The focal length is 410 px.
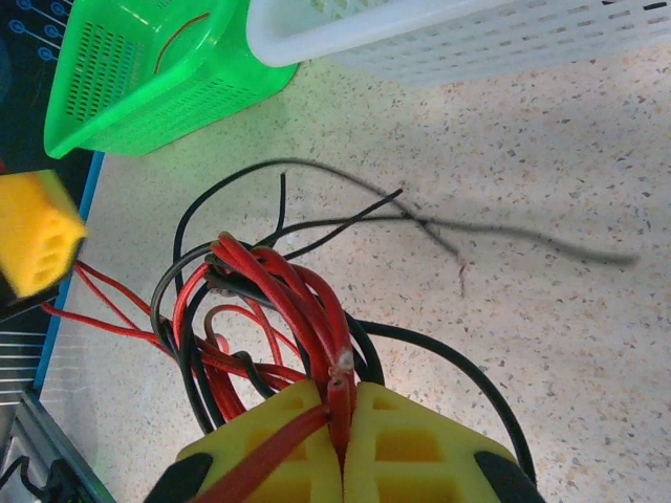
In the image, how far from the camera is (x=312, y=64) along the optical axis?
0.338 metres

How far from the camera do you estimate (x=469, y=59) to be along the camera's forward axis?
0.200 metres

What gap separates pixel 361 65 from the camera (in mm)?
216

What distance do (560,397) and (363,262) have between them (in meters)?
0.132

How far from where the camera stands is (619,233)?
0.585 feet

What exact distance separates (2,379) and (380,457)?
776 mm

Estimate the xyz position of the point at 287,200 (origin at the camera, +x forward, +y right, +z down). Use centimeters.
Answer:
(32.5, -3.9, -4.4)

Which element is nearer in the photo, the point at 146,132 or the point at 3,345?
the point at 146,132

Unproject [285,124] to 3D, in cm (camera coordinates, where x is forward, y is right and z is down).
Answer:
(34.6, -4.3, -11.1)

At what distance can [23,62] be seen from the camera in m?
0.600

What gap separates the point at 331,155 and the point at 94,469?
0.425 metres

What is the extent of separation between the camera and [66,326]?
58.0cm

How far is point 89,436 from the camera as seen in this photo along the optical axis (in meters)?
0.465

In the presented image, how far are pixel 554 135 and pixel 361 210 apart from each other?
4.74 inches

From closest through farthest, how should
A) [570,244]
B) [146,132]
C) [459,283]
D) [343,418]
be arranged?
1. [343,418]
2. [570,244]
3. [459,283]
4. [146,132]

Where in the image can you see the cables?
[266,299]

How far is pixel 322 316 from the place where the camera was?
9.0cm

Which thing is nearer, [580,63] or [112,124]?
[580,63]
